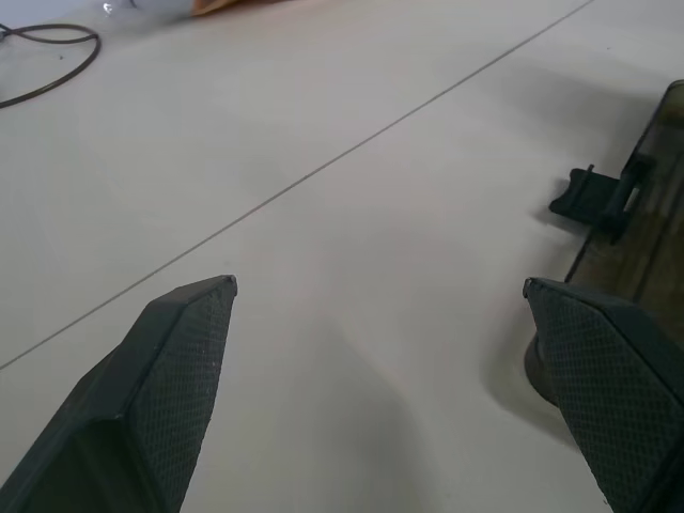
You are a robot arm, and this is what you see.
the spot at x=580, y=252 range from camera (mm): 171
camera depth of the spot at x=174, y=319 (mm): 70
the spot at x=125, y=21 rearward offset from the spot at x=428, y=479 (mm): 269
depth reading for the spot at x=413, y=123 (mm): 248
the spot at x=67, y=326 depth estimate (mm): 179
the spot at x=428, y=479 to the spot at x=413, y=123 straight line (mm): 192
